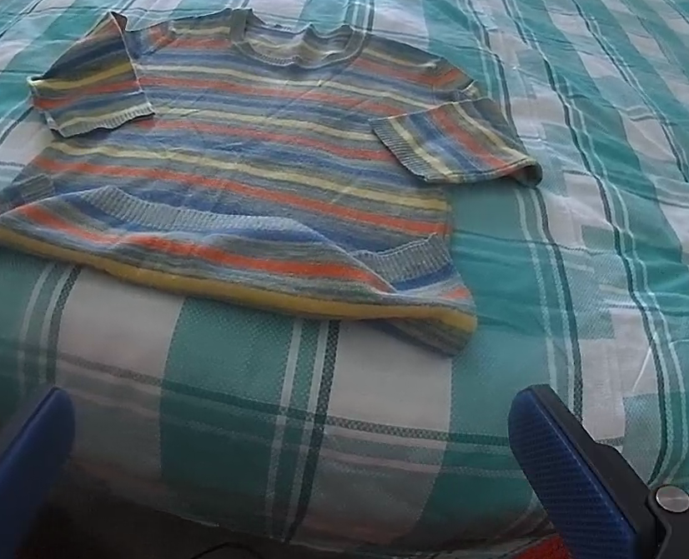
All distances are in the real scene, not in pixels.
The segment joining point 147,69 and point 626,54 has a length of 77.6 centimeters.
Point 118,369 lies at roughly 29.0 centimeters from the camera.
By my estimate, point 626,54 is 74.2 centimeters from the camera.
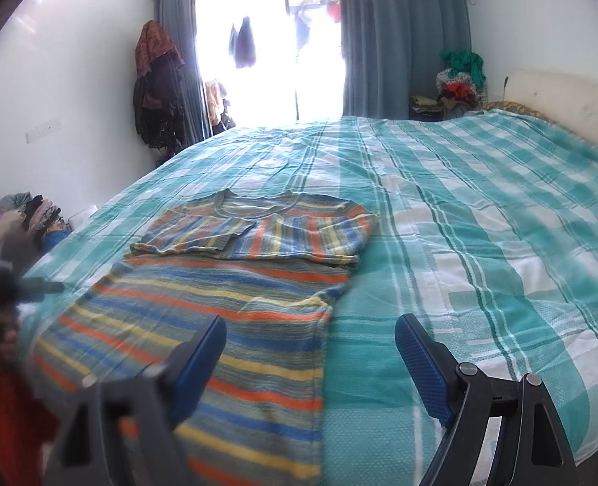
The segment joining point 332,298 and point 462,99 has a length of 232.0 centimeters.
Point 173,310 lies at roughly 25.6 centimeters from the camera.
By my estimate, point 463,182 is 54.2 centimeters from the camera.
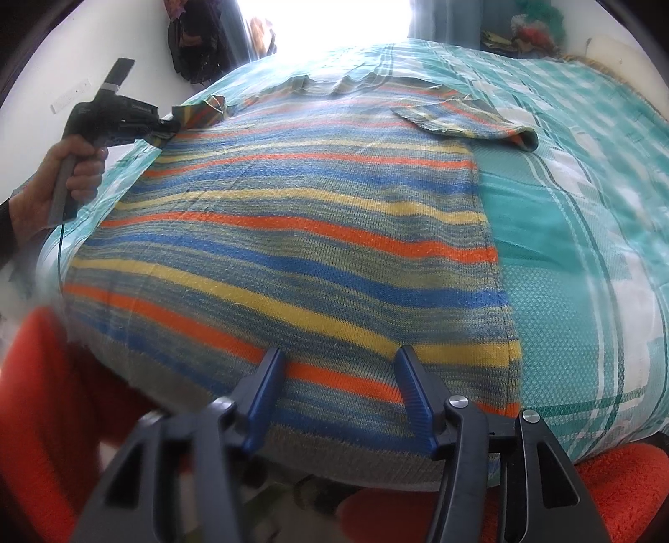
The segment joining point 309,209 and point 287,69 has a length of 72.1 centimeters.
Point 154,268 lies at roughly 13.5 centimeters from the camera.
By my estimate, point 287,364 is 10.7 centimeters from the camera.
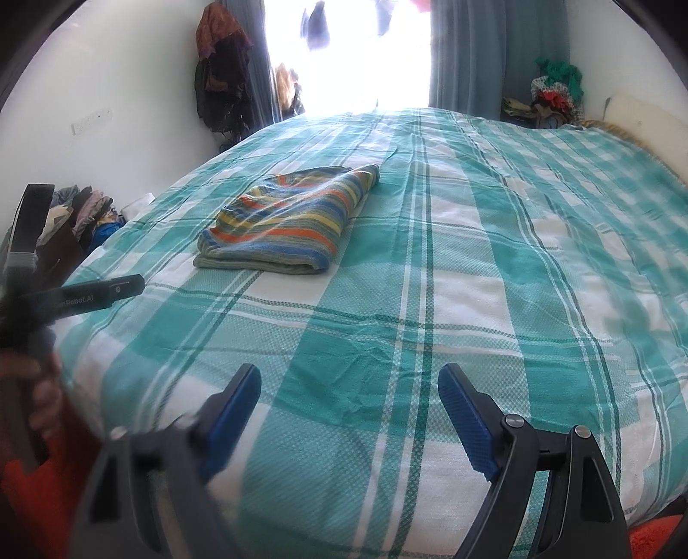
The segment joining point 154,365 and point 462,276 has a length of 29.5 centimeters.
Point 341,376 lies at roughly 17.4 centimeters from the camera.
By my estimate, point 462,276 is 24.2 centimeters from the camera.
